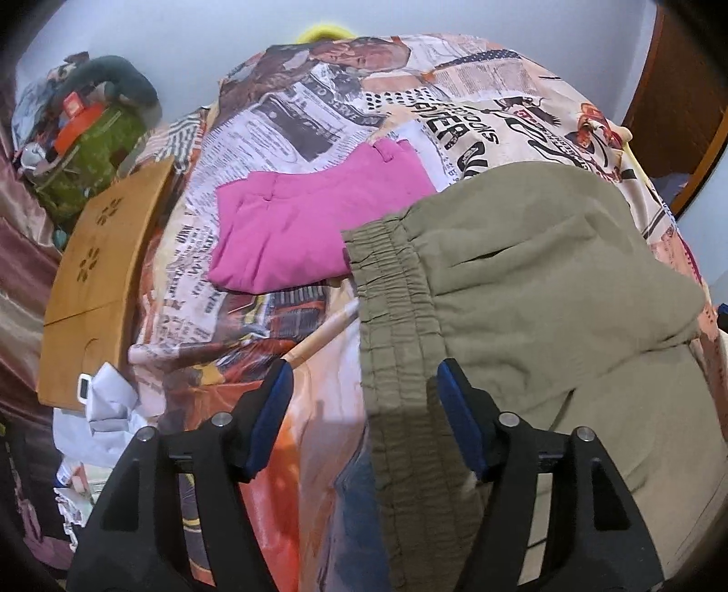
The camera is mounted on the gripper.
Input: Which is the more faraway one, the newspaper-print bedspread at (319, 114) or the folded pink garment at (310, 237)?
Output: The newspaper-print bedspread
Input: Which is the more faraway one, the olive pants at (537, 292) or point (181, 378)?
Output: Point (181, 378)
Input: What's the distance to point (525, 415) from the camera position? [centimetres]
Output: 11.4 cm
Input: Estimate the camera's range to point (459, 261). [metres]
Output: 0.183 m
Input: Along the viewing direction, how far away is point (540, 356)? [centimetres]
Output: 12.4 cm
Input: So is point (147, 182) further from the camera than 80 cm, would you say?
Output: No
